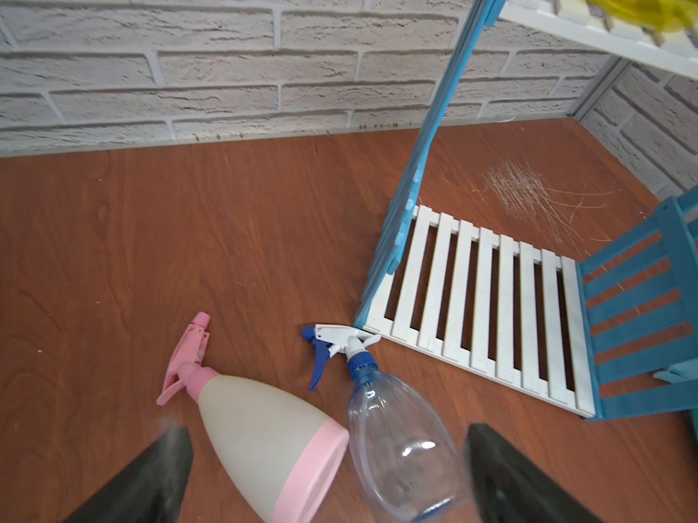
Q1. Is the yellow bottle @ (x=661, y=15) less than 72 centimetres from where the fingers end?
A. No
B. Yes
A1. B. Yes

